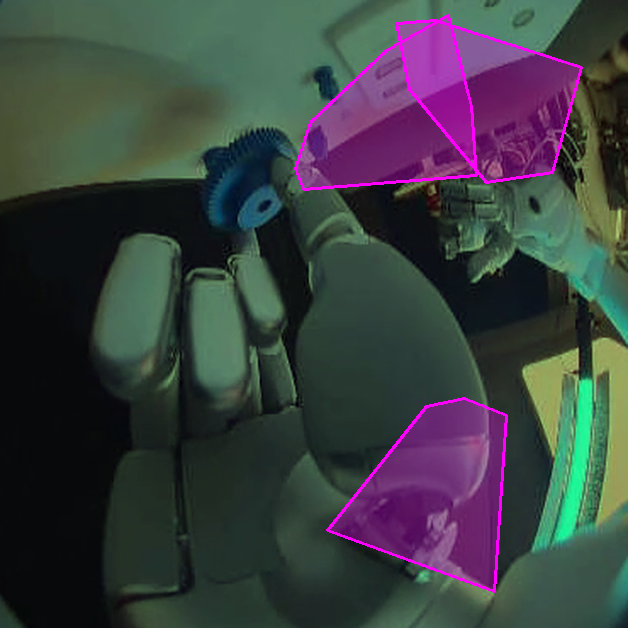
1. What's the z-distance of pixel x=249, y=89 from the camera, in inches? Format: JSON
{"answer_in": 4.3}
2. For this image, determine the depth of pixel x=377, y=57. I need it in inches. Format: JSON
{"answer_in": 4.3}
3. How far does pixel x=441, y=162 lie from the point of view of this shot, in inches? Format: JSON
{"answer_in": 52.6}
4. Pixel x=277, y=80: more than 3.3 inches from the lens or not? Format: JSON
{"answer": true}
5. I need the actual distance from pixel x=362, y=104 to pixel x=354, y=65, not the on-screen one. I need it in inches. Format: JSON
{"answer_in": 3.0}
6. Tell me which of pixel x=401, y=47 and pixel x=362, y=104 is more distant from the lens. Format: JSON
{"answer": "pixel x=362, y=104"}
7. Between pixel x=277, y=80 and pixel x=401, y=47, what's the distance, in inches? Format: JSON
{"answer_in": 3.4}
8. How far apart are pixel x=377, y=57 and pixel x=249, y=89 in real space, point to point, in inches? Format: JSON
{"answer_in": 3.5}
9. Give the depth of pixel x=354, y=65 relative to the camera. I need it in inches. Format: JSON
{"answer_in": 4.4}
